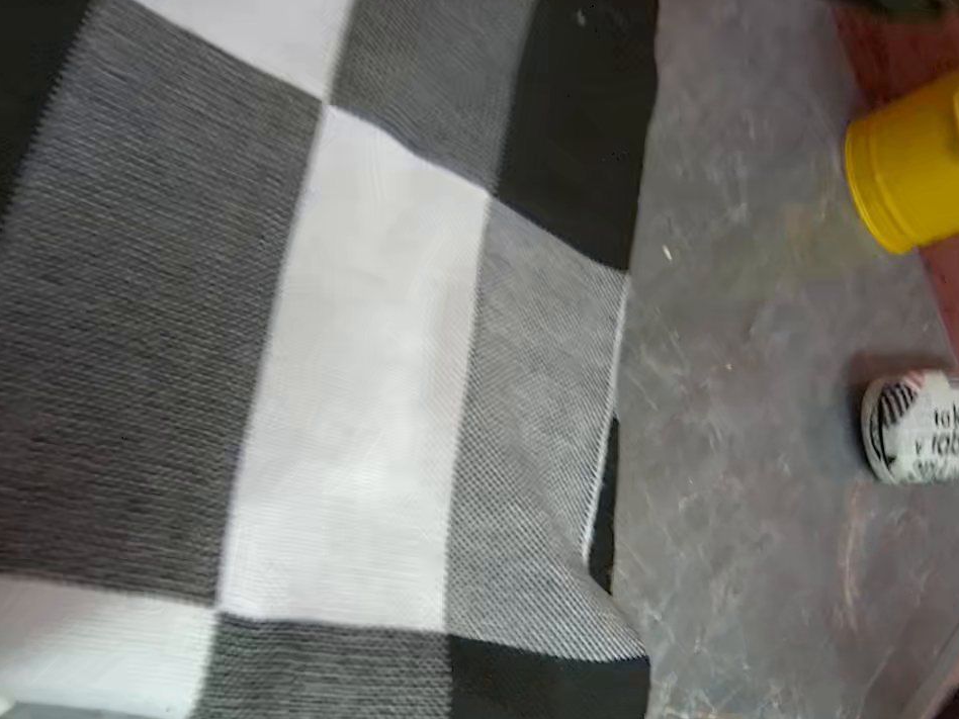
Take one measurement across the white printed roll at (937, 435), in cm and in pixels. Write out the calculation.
Actual span ≈ 6.1 cm
Opposite edges: (935, 368), (940, 481)
Span in pixels = √((940 - 935)² + (481 - 368)²) = 113 px
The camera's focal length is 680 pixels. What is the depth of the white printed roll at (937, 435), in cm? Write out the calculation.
Distance from the camera = focal length × actual span / span in pixels = 680 × 6.1 / 113 = 36.7 cm
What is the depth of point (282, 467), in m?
0.22
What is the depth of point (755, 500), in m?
0.35
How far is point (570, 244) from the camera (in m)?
0.31
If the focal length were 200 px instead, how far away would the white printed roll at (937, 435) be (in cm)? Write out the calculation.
Distance from the camera = focal length × actual span / span in pixels = 200 × 6.1 / 113 = 10.8 cm
